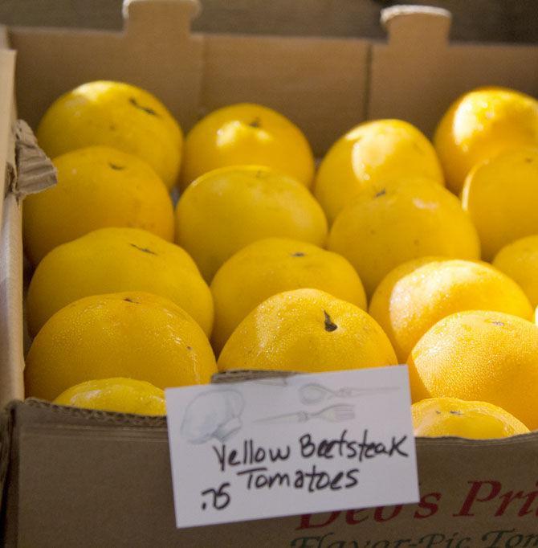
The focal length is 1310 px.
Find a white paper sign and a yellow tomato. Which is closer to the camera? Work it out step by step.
White paper sign: at (291, 445), depth ≈ 46.6 cm
Yellow tomato: at (119, 345), depth ≈ 55.6 cm
Compare the depths: 46.6 < 55.6
Closer: white paper sign
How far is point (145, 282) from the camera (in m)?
0.640
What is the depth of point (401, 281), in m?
0.665
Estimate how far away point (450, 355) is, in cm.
57.6
